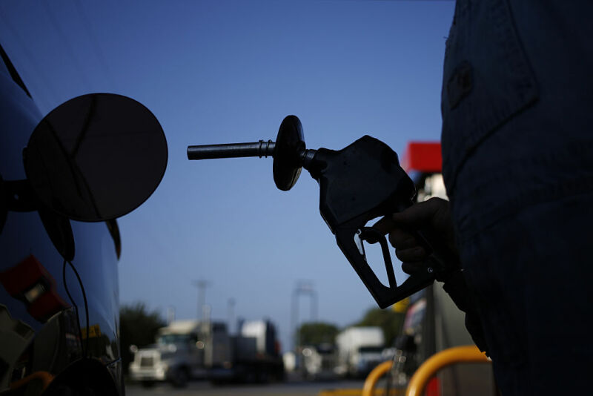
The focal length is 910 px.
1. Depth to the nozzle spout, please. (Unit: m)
1.30 meters
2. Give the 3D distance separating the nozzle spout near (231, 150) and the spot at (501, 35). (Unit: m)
0.43 meters
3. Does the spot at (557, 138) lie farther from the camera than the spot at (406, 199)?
nope
